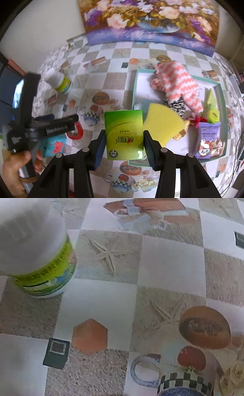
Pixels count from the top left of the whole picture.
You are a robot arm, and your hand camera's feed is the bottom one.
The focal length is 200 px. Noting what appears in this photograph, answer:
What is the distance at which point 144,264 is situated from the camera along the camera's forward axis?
194 mm

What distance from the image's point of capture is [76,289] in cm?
18.3

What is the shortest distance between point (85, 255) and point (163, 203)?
0.394ft

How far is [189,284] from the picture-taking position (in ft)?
0.61

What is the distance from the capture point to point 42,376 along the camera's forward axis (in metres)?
0.15

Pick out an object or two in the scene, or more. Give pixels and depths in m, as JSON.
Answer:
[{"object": "green label", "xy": [47, 274], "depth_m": 0.139}]

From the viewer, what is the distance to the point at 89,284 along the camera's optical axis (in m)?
0.18

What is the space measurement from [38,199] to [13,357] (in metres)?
0.14

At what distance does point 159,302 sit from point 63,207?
164 mm

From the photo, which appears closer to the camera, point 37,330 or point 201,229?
point 37,330

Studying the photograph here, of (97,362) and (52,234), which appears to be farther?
(97,362)

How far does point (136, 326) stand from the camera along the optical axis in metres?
0.17

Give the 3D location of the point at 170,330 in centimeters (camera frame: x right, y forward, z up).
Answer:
(4.2, 17.0, -2.7)

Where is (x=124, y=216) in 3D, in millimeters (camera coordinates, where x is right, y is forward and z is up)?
(3, 219, 94)

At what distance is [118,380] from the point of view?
0.15 meters

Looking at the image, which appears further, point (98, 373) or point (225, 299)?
point (225, 299)

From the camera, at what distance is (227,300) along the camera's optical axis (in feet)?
0.60

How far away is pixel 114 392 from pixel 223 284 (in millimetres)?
149
